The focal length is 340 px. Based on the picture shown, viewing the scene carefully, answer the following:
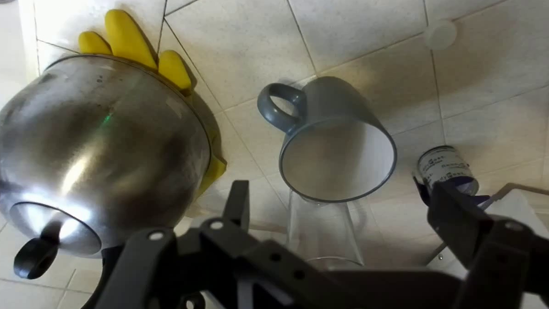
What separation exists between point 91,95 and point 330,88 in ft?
0.666

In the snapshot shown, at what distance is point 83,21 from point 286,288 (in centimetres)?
32.7

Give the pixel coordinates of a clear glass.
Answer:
(322, 230)

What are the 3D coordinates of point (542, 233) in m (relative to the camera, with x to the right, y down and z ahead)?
(0.299, 0.088, 0.376)

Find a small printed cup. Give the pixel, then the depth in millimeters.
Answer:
(443, 167), 379 millimeters

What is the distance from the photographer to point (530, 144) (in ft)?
1.309

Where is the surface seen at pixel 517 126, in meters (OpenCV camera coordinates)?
(0.275, -0.032, 0.382)

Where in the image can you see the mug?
(333, 99)

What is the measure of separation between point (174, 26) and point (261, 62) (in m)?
0.087

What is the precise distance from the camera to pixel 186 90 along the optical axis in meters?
0.340

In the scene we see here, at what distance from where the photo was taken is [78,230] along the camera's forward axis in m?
0.268

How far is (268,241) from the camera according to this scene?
9.9 cm

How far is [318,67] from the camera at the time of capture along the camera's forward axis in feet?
1.101

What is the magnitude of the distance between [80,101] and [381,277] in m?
0.267

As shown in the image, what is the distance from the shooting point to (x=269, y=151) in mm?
407

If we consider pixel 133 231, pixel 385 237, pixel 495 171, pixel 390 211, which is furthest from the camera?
pixel 385 237

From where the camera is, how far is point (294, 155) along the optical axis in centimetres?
28.6

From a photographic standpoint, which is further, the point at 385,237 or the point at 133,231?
the point at 385,237

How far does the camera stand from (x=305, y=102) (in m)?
0.299

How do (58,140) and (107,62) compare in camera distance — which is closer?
(58,140)
